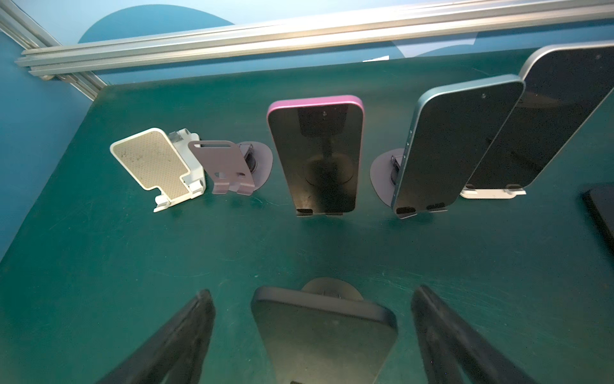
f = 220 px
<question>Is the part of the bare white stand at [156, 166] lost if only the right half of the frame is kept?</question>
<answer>yes</answer>
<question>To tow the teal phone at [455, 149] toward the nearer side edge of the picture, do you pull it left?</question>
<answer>no</answer>
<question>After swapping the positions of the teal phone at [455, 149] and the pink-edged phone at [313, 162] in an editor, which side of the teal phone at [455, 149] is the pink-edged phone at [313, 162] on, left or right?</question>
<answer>right</answer>
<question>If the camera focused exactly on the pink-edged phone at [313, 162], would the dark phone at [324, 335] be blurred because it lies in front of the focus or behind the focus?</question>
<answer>in front of the focus</answer>
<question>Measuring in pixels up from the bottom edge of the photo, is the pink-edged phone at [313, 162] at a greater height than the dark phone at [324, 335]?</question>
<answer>yes</answer>
